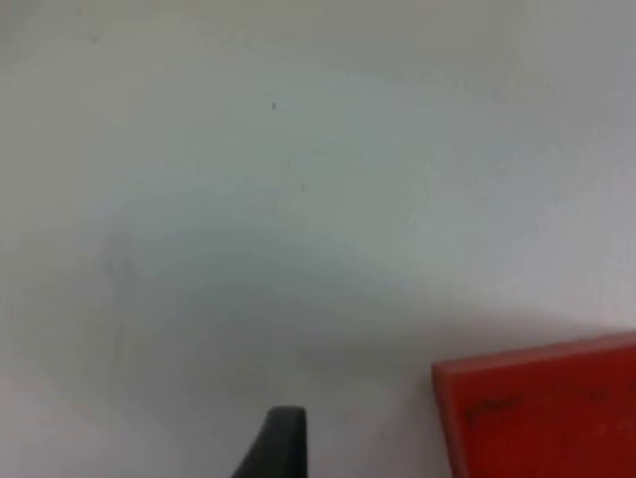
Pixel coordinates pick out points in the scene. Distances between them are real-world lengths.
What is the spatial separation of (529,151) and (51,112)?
114mm

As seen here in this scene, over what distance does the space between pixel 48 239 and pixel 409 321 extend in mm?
88

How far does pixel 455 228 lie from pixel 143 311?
2.94 inches

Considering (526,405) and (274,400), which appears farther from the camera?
(274,400)

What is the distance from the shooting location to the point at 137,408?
15.8 cm

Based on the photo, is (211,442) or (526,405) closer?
(526,405)

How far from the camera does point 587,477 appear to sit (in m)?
0.103

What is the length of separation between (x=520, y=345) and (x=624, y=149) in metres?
0.049

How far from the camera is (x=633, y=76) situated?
0.157 metres

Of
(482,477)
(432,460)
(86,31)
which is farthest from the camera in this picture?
(86,31)

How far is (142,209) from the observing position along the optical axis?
16.5 cm

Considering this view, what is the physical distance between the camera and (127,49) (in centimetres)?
17.1

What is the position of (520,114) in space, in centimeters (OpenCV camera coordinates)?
(4.6, -2.8, 15.9)

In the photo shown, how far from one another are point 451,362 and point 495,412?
3.6 cm

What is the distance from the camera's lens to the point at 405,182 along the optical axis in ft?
0.522

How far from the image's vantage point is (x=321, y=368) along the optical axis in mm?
155

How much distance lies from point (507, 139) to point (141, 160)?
0.086 metres

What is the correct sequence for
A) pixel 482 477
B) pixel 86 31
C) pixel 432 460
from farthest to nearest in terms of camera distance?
pixel 86 31 → pixel 432 460 → pixel 482 477

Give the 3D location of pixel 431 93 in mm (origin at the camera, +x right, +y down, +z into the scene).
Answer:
(26, -34, 162)

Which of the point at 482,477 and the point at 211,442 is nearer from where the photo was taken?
the point at 482,477

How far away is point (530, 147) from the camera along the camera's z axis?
0.157 meters

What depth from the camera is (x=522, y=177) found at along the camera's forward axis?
0.157m

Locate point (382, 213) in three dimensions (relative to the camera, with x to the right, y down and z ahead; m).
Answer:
(0.015, -0.006, 0.159)
